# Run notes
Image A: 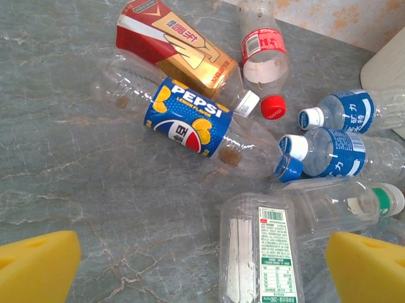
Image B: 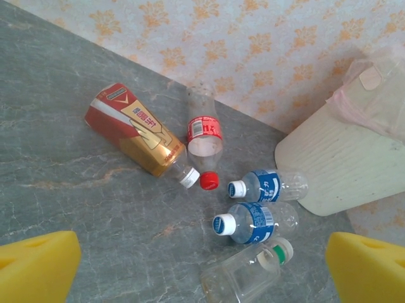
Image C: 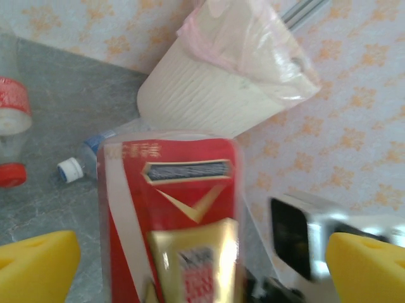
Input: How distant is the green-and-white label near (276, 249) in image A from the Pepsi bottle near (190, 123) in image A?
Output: Approximately 132 mm.
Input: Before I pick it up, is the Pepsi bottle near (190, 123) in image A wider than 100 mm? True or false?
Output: False.
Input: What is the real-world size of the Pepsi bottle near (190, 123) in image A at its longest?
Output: Approximately 231 mm.
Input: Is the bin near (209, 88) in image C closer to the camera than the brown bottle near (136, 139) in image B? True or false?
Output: False.
